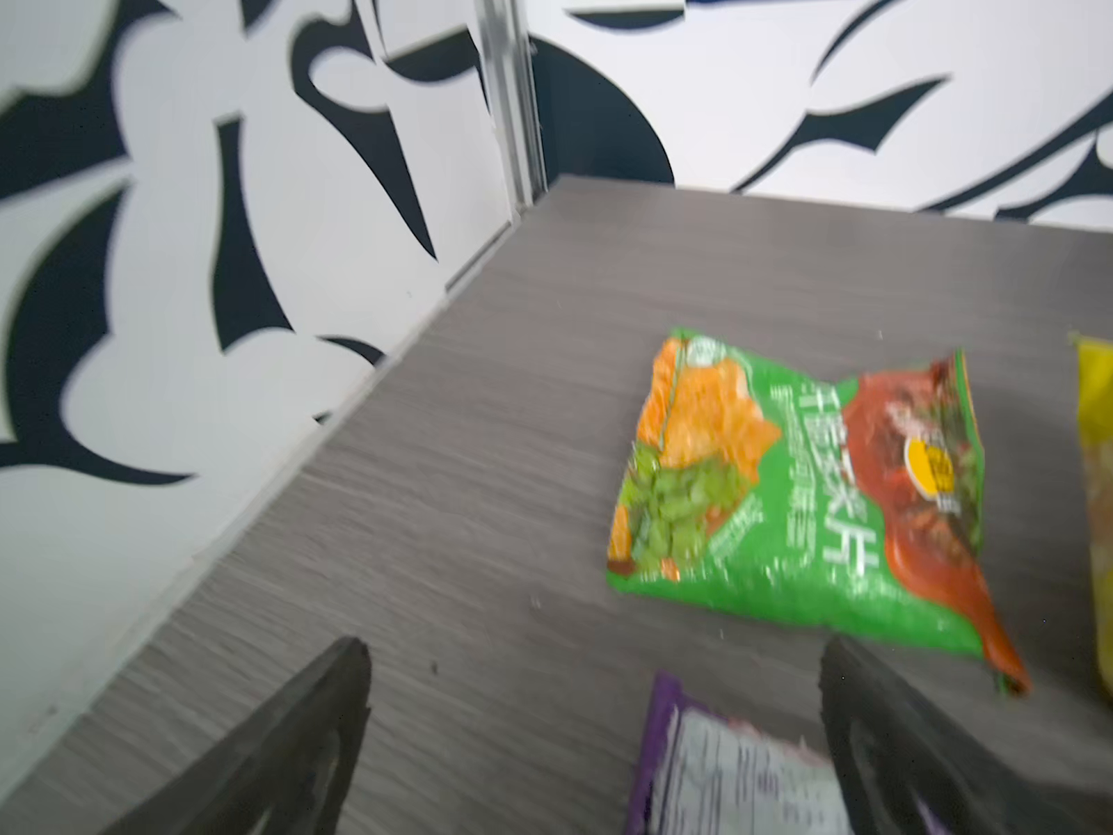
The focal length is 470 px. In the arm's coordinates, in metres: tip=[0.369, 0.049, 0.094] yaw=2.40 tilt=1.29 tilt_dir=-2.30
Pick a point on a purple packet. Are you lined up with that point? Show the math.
Purple packet: at (721, 766)
Spot straight below the gripper: (599, 764)
Offset right in the picture ≈ 0.034 m
Offset up in the picture ≈ -0.006 m
Picture right, in the arm's axes = (cos(yaw), sin(yaw)) = (cos(2.40), sin(2.40)) = (-0.737, 0.675)
Picture up, in the arm's axes = (-sin(yaw), cos(yaw)) = (-0.675, -0.737)
Move = offset right × picture right + offset up × picture up = 0.034 × (-0.737, 0.675) + (-0.006) × (-0.675, -0.737) = (-0.021, 0.027) m
Target = tip + move = (0.369, 0.049) + (-0.021, 0.027) = (0.348, 0.076) m
Distance to move = √((-0.021)² + 0.027²) = 0.034 m
Lined up (within 0.02 m)? 0.034 ≥ 0.02, so no
